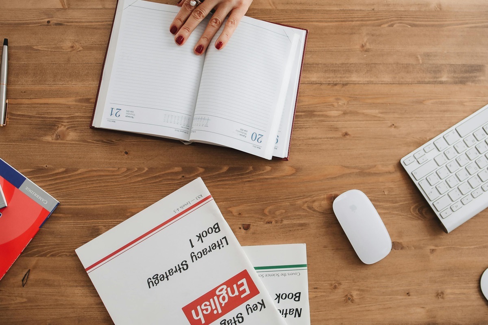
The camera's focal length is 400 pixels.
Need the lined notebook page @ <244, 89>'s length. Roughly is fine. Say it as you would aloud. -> Nineteen centimetres
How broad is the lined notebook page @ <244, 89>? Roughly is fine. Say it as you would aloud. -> Thirteen centimetres
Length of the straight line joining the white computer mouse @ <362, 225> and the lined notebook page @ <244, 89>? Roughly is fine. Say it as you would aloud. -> Twenty-seven centimetres
